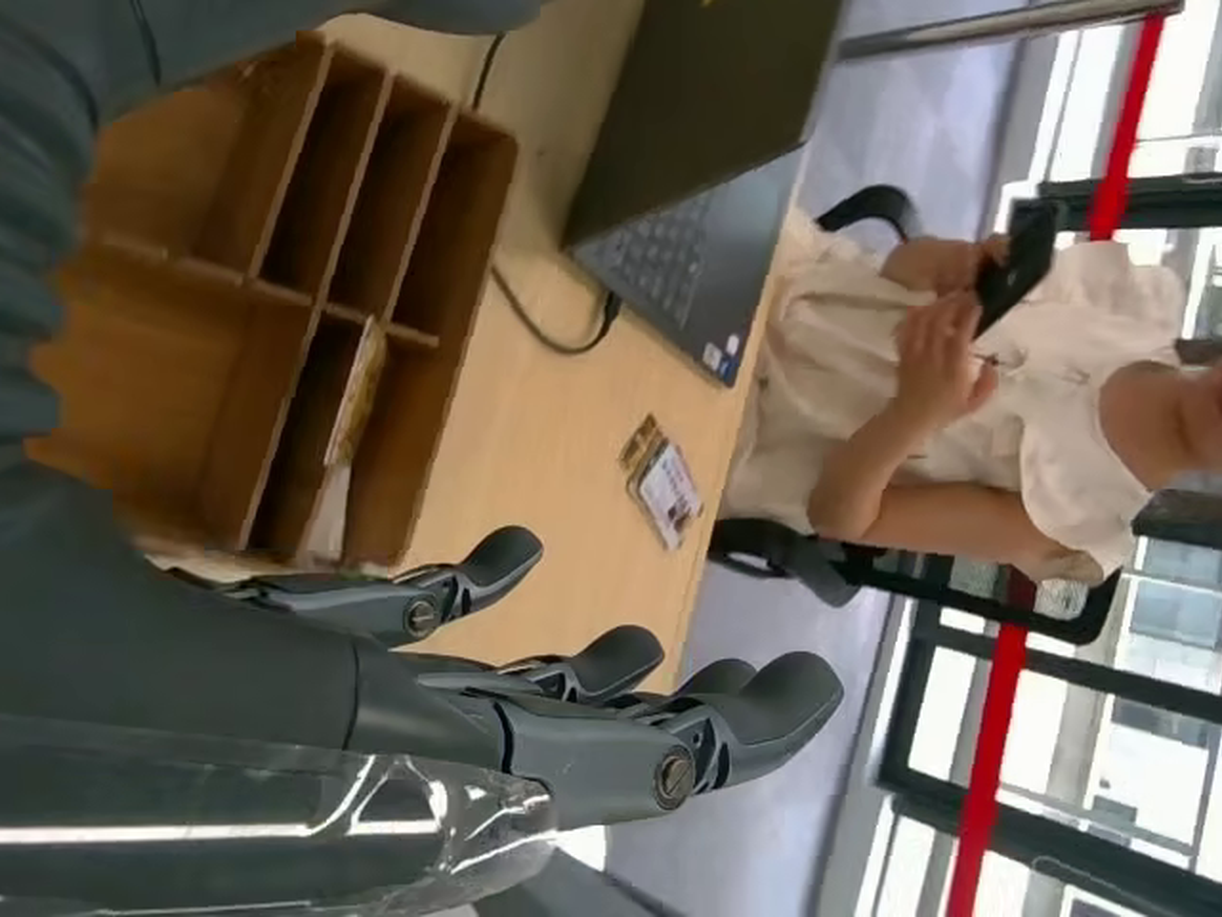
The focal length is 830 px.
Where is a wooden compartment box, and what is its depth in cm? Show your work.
Location: (243, 409)
Opposite edges: (195, 547), (336, 49)
Span in pixels = √((336 - 195)² + (547 - 49)²) = 518 px
Actual span ≈ 20.0 cm
Distance = focal length × actual span / span in pixels = 830 × 20.0 / 518 = 32.0 cm
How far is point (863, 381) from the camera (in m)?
0.939
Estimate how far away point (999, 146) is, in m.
3.247
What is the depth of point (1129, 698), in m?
2.947
